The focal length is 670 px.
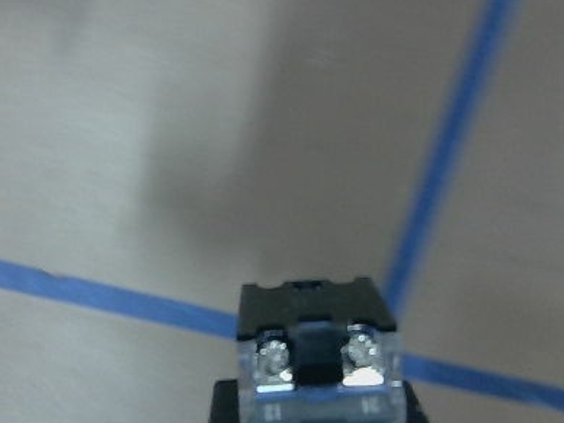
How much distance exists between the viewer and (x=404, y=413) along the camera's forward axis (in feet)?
0.42

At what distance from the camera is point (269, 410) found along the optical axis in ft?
0.41

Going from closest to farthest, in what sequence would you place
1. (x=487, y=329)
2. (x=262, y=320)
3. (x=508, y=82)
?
(x=262, y=320) → (x=508, y=82) → (x=487, y=329)

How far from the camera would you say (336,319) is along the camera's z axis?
132mm

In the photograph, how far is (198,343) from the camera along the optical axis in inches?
9.65

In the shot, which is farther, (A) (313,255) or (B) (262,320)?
(A) (313,255)

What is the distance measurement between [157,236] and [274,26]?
0.267 feet

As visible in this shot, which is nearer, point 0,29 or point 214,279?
point 0,29

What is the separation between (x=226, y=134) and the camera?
0.23m

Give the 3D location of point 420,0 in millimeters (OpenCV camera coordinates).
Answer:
(46, -70, 221)

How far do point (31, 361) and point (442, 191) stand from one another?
0.16 m

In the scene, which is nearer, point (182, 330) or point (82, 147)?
point (82, 147)

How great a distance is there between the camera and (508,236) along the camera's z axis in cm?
24.7

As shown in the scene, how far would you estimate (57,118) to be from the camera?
0.717 feet

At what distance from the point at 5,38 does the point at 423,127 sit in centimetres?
14.1

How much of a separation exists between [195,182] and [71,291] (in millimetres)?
58

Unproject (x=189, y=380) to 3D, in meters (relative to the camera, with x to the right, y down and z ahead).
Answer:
(-0.034, 0.062, 0.249)

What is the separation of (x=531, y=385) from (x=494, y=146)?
0.314 ft

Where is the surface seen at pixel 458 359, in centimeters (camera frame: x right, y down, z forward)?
(6.6, 5.5, 25.8)

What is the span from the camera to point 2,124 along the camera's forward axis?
0.22 meters

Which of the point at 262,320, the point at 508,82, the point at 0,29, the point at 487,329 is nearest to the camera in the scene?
the point at 262,320

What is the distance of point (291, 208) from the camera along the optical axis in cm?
23.5
